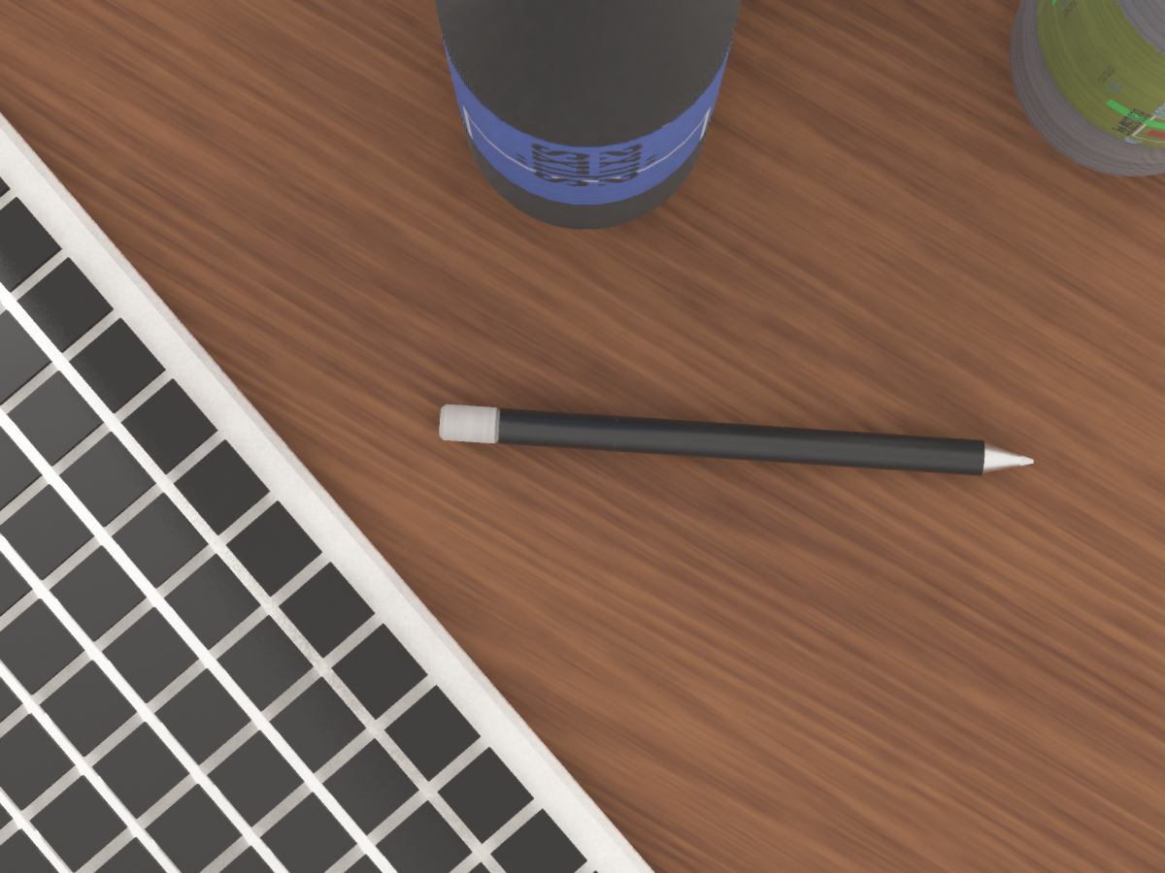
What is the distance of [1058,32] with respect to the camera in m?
0.595

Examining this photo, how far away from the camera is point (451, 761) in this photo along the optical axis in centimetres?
62.9

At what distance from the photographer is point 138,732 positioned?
0.629m

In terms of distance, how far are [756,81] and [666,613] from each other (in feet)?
0.430

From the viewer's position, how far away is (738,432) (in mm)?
643

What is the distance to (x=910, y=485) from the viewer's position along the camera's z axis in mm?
650

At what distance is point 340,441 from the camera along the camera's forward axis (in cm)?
65.1

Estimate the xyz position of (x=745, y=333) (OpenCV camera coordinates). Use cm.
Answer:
(3.9, -2.5, 65.3)

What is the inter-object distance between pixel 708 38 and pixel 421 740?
0.198 m

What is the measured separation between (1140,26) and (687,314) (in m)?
0.153

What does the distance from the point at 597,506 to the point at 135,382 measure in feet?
0.373

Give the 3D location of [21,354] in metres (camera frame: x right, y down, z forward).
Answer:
(-0.132, -0.019, 0.635)

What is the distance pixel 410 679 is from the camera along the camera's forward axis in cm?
63.0

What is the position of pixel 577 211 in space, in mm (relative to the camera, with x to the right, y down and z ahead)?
(-1, -52, 626)

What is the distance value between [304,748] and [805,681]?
0.120m

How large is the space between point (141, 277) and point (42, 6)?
0.074 m

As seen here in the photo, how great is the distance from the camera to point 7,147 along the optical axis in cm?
64.1

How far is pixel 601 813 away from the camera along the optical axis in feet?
2.076
